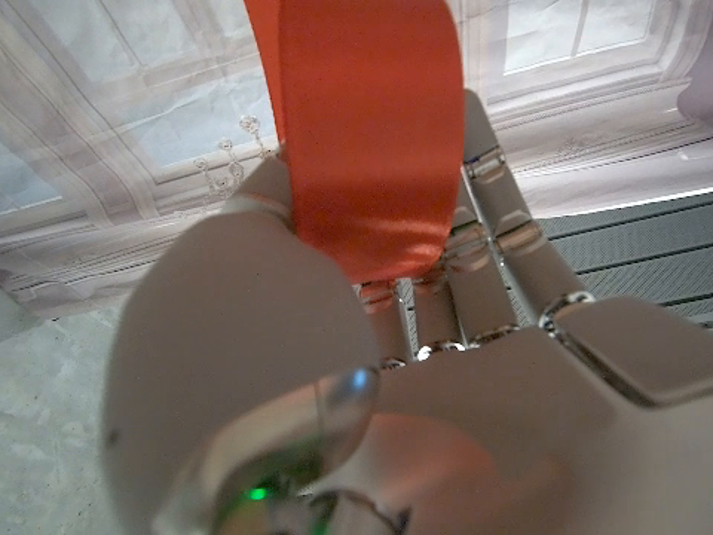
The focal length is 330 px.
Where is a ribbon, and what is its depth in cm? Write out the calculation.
Location: (366, 135)
Edges: (283, 147), (462, 111)
Span in the image = √((462 - 283)² + (147 - 111)²) = 183 px
Real span ≈ 4.2 cm
Depth = focal length · real span / span in the image = 330 · 4.2 / 183 = 7.6 cm
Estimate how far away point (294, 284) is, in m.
0.059
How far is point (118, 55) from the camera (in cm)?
41.3
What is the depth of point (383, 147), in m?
0.075
